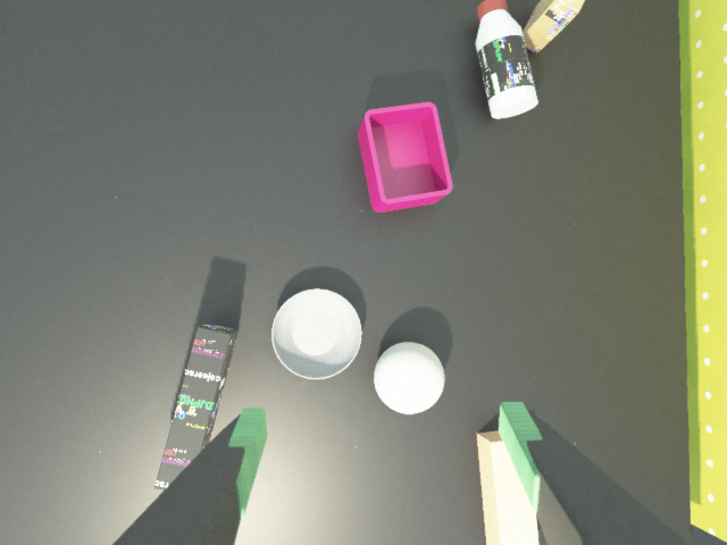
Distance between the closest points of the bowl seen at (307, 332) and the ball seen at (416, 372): 2.1 cm
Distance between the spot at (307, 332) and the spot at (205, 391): 12.2 cm
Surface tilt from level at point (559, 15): 90 deg
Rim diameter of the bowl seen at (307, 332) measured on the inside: 8.2 cm
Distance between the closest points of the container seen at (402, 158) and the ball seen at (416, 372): 13.2 cm
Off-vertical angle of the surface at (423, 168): 89 deg
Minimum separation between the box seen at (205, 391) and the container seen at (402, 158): 18.1 cm
